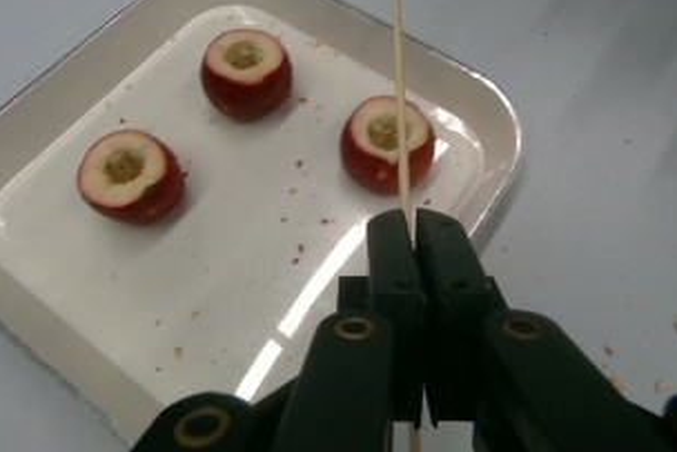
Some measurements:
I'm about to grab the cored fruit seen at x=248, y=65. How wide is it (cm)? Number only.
2.9
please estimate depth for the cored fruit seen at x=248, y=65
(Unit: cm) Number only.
16.7
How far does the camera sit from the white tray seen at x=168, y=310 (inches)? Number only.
5.8
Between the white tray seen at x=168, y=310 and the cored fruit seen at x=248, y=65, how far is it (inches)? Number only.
3.4
